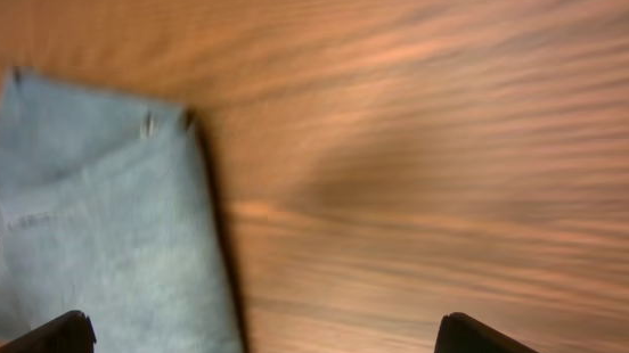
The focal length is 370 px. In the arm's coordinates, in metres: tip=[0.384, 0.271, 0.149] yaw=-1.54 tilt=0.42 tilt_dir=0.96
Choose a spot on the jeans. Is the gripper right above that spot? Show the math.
Jeans: at (58, 222)
Where the gripper would land: (347, 208)
Offset right in the image: about -0.260 m
Offset up in the image: about -0.034 m
Image right, in the arm's axes = (cos(yaw), sin(yaw)) = (cos(-1.54), sin(-1.54)) = (0.031, -1.000)
Image up, in the arm's axes = (-sin(yaw), cos(yaw)) = (1.000, 0.031)
Move = offset right * image right + offset up * image up = -0.260 * (0.031, -1.000) + (-0.034) * (1.000, 0.031) = (-0.042, 0.259) m
Target = tip + move = (0.384, 0.271) + (-0.042, 0.259) = (0.342, 0.530) m
Distance to move = sqrt((-0.042)^2 + 0.259^2) = 0.262 m
Lined up (within 0.02 m)? 0.262 >= 0.02, so no
